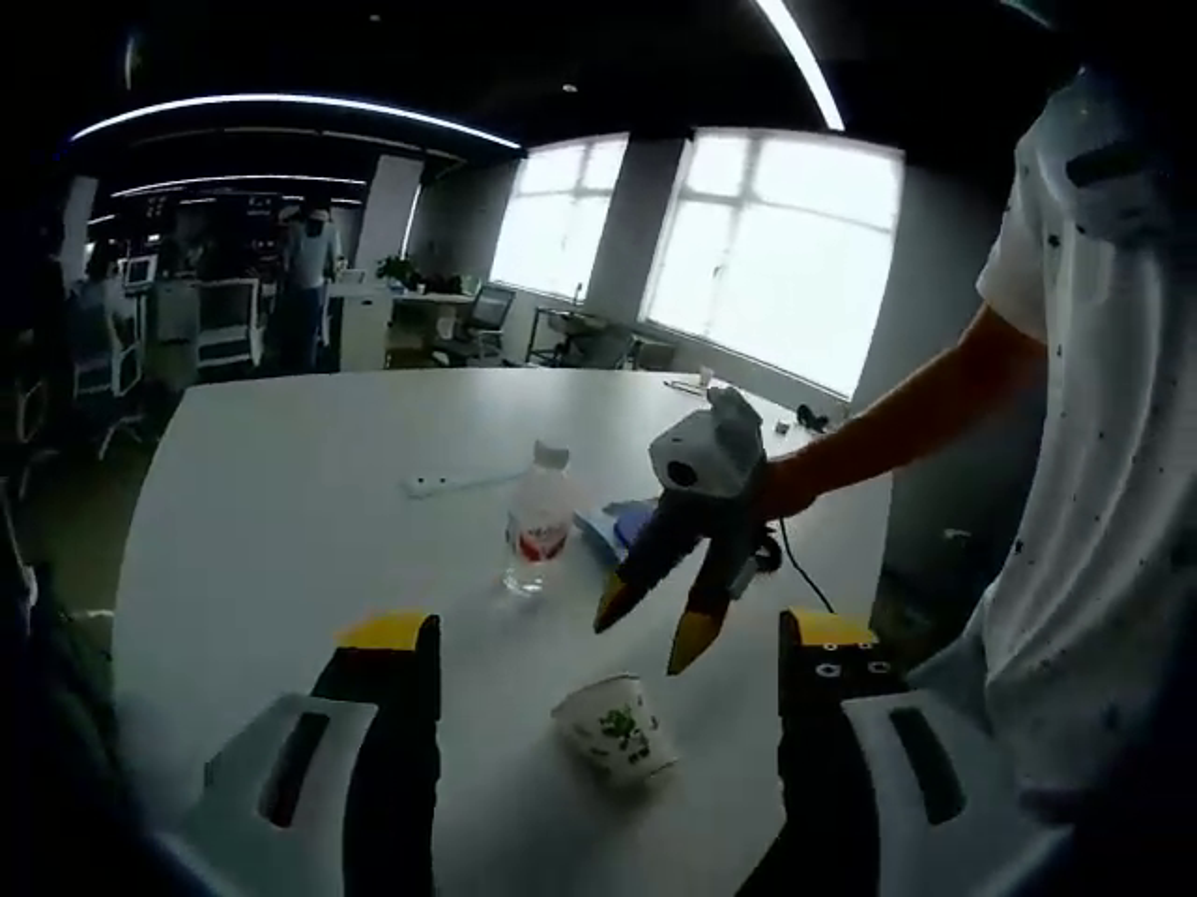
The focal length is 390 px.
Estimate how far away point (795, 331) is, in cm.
233.6
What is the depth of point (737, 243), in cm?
248.8
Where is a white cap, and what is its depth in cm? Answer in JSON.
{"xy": [547, 456], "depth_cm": 33.6}
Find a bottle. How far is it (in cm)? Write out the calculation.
Location: (537, 522)
Edges: (511, 512), (569, 528)
Span in the image = sqrt((569 - 511)^2 + (528 - 512)^2) = 60 px
Actual span: about 5.5 cm
Depth = focal length * actual span / span in the image = 390 * 5.5 / 60 = 35.8 cm
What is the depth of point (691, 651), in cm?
22.9
